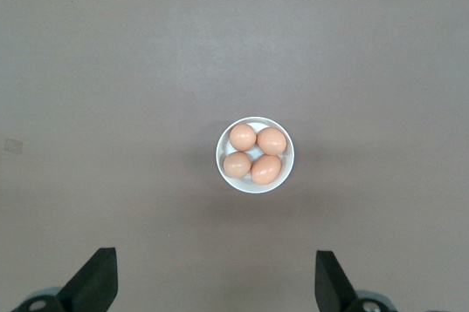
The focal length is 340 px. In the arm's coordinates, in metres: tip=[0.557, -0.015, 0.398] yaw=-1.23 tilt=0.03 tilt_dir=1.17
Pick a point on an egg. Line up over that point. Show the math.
Egg: at (265, 170)
Going straight down, the gripper lands at: (237, 150)
Gap right in the image: about 0.044 m
Gap up in the image: about -0.032 m
Image right, in the arm's axes = (cos(yaw), sin(yaw)) = (cos(-1.23), sin(-1.23)) = (0.334, -0.942)
Image up, in the arm's axes = (-sin(yaw), cos(yaw)) = (0.942, 0.334)
Move = gap right * image right + gap up * image up = 0.044 * (0.334, -0.942) + (-0.032) * (0.942, 0.334) = (-0.015, -0.052) m
Goal = tip + move = (0.557, -0.015) + (-0.015, -0.052) = (0.542, -0.067) m
Length of the move = sqrt((-0.015)^2 + (-0.052)^2) = 0.054 m
Lined up before the move (within 0.02 m)? 0.054 >= 0.02, so no
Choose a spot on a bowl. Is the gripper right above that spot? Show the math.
Bowl: at (244, 185)
Going straight down, the gripper lands at: (237, 150)
Gap right in the image: about 0.011 m
Gap up in the image: about -0.057 m
Image right, in the arm's axes = (cos(yaw), sin(yaw)) = (cos(-1.23), sin(-1.23)) = (0.334, -0.942)
Image up, in the arm's axes = (-sin(yaw), cos(yaw)) = (0.942, 0.334)
Move = gap right * image right + gap up * image up = 0.011 * (0.334, -0.942) + (-0.057) * (0.942, 0.334) = (-0.050, -0.029) m
Goal = tip + move = (0.557, -0.015) + (-0.050, -0.029) = (0.507, -0.044) m
Length of the move = sqrt((-0.050)^2 + (-0.029)^2) = 0.058 m
Lined up (within 0.02 m)? 0.058 >= 0.02, so no
